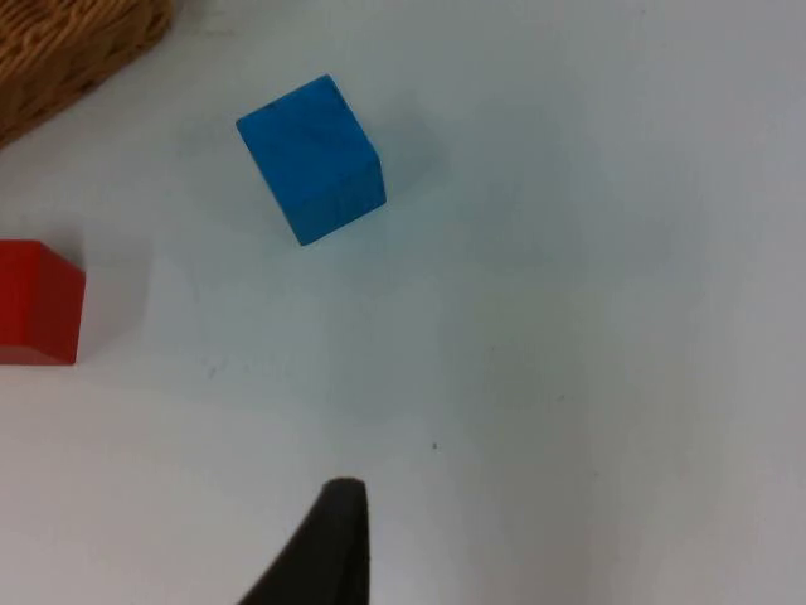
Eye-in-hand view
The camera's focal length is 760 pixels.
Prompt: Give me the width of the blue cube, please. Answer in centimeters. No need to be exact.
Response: 5 cm.

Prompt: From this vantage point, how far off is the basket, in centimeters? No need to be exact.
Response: 36 cm.

